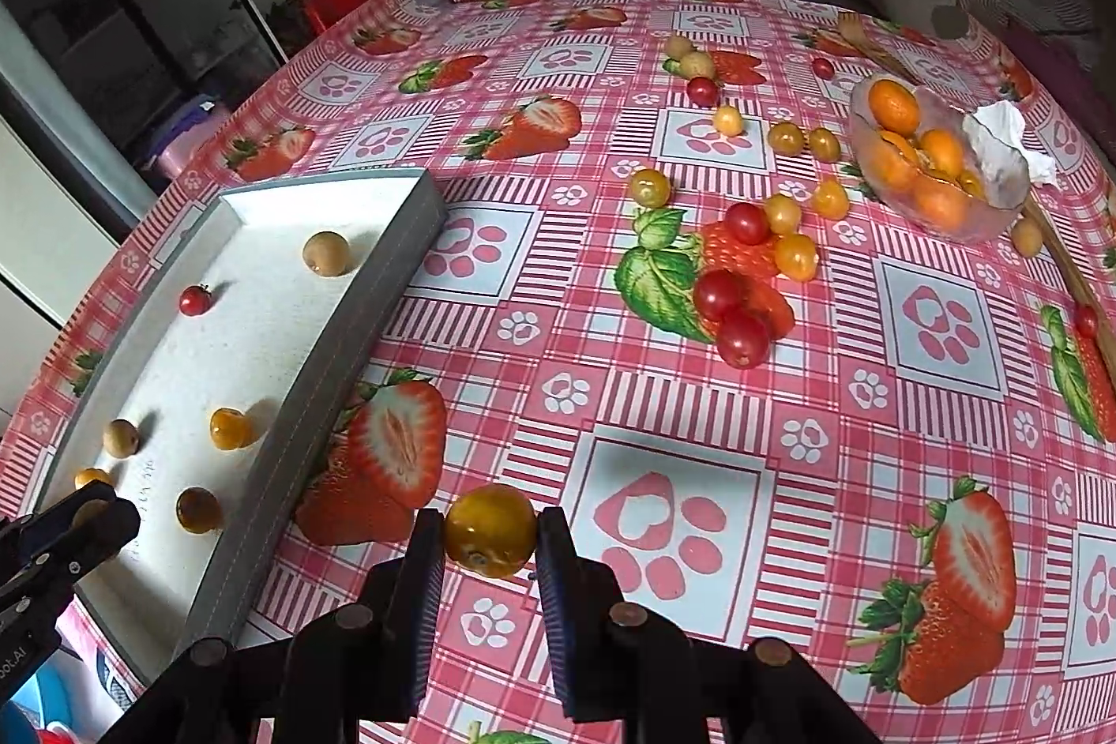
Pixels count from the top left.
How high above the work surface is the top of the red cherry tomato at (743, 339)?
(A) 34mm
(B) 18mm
(B)
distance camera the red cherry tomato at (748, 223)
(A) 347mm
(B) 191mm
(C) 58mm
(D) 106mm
(B)
